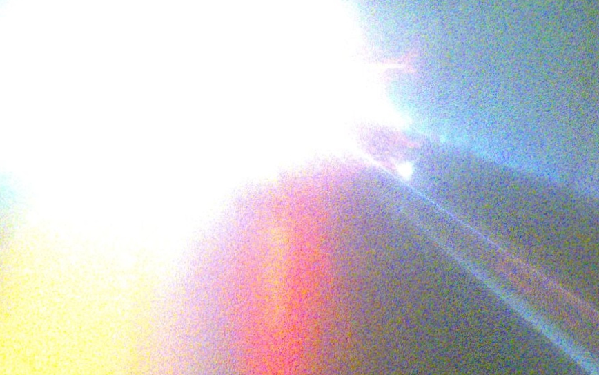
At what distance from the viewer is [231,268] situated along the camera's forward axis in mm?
25586

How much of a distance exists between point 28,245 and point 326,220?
697 cm

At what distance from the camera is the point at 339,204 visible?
84.1 feet

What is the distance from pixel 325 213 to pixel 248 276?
3.52ft

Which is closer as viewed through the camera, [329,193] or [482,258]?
[482,258]

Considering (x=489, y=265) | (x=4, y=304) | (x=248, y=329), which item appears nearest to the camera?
(x=4, y=304)

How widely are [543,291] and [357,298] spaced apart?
10632 mm

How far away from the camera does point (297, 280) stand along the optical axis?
2553cm

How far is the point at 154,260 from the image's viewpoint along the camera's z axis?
25.4 m

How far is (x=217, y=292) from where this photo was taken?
2559cm

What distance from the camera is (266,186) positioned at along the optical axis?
2545cm

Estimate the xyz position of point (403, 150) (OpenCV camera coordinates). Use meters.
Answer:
(1.12, -0.39, 25.50)

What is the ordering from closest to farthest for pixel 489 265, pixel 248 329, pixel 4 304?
pixel 4 304
pixel 489 265
pixel 248 329

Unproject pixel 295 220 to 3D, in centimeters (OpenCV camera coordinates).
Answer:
(-5, 36, 2555)

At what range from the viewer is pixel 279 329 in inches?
994

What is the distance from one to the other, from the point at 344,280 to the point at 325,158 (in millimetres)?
1315

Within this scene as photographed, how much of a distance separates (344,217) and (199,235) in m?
1.57

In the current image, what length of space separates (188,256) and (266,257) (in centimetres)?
85

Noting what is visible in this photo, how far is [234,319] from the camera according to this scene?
25608mm

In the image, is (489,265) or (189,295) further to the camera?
(189,295)

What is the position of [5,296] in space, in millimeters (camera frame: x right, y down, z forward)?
(-1882, 695, 15179)

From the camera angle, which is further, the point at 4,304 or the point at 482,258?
the point at 482,258

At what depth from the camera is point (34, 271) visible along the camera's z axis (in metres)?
17.0
